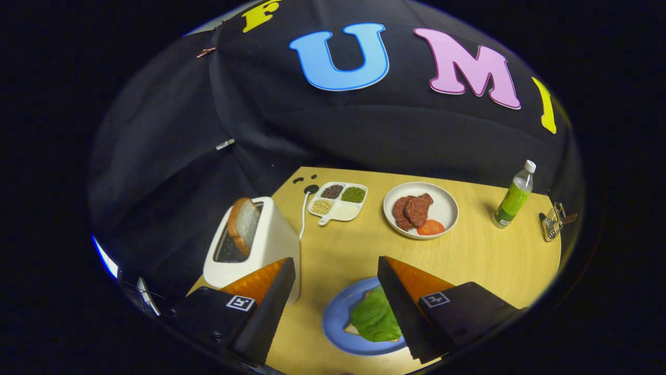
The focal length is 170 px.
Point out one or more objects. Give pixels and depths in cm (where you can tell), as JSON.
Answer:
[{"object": "table", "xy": [484, 255]}, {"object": "white plate", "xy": [442, 208], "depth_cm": 41.0}, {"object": "white toaster", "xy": [260, 245], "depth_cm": 22.9}, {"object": "blue plate", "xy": [335, 320], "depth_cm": 22.6}, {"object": "green bottle", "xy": [514, 197]}]

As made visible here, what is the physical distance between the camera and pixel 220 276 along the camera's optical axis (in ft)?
0.599

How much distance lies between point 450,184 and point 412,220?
0.255 meters

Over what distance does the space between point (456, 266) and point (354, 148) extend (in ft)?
1.802

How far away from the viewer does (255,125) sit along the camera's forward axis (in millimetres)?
701

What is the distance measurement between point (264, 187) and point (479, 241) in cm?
100.5

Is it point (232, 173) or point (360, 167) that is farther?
point (232, 173)

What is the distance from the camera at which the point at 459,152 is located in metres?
0.461

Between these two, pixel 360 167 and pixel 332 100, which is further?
pixel 360 167

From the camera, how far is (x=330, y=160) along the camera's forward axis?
708 millimetres

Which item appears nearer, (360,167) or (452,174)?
(452,174)

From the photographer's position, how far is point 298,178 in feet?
2.302

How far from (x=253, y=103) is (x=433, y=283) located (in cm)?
88.2

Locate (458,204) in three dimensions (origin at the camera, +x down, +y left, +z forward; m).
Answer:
(0.035, -0.349, 0.406)

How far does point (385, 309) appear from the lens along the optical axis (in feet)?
0.708

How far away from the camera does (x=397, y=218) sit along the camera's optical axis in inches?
15.98

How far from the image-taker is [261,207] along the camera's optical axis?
0.309 m

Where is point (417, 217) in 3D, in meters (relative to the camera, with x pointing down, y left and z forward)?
(0.065, -0.192, 0.375)
